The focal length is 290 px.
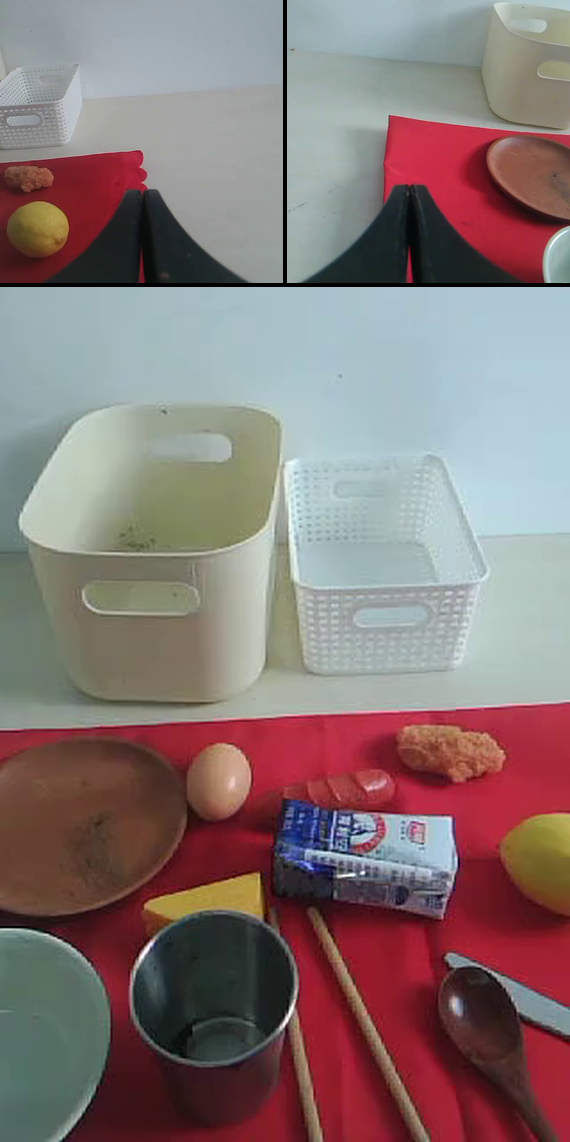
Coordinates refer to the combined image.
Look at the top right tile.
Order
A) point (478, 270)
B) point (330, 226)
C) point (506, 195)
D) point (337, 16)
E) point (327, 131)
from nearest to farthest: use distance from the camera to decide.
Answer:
point (478, 270), point (330, 226), point (506, 195), point (327, 131), point (337, 16)

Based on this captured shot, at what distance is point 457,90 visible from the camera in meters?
0.579

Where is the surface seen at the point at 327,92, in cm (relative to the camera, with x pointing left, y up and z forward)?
(18.3, 8.8, 51.4)

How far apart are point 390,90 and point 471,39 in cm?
22.9

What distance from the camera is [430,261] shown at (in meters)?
0.067

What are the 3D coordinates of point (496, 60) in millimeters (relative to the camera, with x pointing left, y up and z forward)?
(-117, 140, 508)

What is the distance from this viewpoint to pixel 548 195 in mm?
356

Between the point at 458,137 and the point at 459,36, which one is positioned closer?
the point at 458,137

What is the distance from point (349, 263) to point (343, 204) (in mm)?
275

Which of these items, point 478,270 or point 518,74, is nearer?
point 478,270

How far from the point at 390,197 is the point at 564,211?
295 mm

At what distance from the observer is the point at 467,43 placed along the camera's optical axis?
0.645 m

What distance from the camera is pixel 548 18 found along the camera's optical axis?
1.991 ft

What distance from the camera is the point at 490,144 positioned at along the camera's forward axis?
1.426 ft

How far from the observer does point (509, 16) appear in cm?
60.1

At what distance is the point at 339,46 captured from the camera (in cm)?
64.2

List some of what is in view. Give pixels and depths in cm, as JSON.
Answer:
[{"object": "plate", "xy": [544, 176], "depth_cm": 38.2}]

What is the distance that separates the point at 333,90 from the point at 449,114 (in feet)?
0.713
